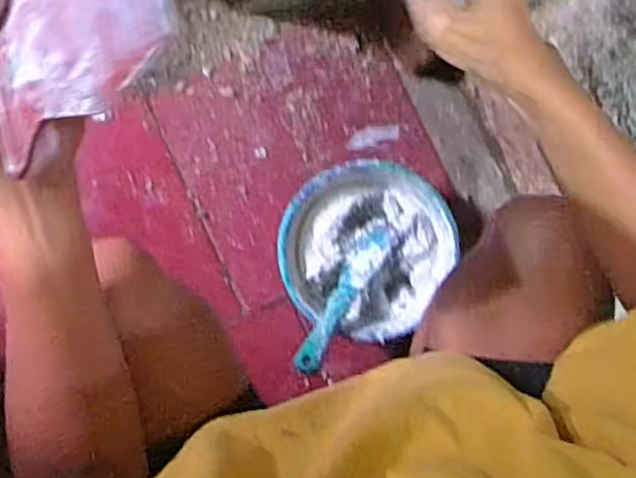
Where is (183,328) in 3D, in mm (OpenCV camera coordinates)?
(-97, 65, 476)

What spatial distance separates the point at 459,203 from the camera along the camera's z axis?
2.711ft

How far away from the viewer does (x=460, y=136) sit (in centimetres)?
83.3

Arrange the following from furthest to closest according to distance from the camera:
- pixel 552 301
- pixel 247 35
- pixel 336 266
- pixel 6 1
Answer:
pixel 247 35, pixel 336 266, pixel 552 301, pixel 6 1

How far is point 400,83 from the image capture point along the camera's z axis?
2.708ft

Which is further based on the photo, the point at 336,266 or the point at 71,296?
the point at 336,266

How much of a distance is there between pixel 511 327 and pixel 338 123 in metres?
0.404

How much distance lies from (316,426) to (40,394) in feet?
0.558

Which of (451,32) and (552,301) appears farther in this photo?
(552,301)

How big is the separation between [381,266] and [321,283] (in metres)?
0.073

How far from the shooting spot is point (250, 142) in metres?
0.816

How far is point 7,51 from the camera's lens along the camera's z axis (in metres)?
0.328

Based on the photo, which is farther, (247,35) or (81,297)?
(247,35)

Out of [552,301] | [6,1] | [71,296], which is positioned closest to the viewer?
[6,1]

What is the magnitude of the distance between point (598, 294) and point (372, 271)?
0.334 m

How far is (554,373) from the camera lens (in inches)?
17.54

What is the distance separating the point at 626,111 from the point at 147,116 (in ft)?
1.766

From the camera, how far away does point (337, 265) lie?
749 millimetres

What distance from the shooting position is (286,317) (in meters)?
0.803

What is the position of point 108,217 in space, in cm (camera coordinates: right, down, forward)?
(-25.1, -2.6, 79.0)

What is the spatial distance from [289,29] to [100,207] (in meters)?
0.321

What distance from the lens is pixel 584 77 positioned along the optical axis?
540 millimetres

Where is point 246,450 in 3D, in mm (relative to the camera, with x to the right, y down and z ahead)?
(-37, 108, 338)
